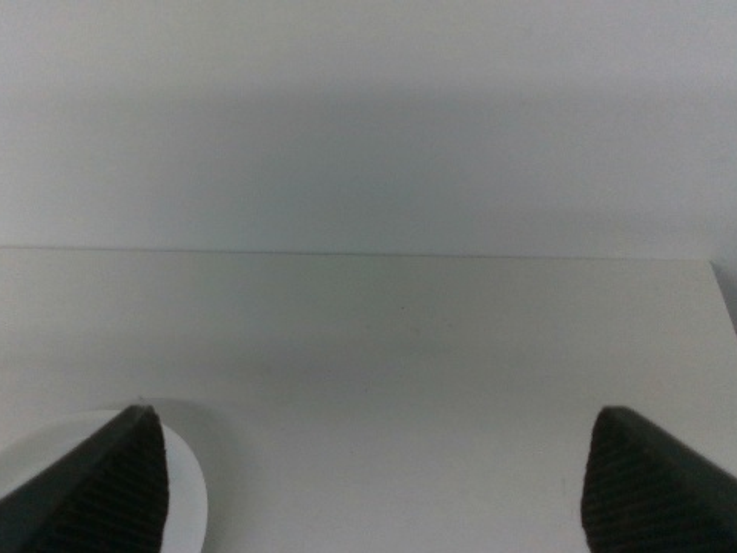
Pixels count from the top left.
In this image, is the pale bowl at (46,484) less than 0.092 metres from the tips of the fingers? Return a boolean. True
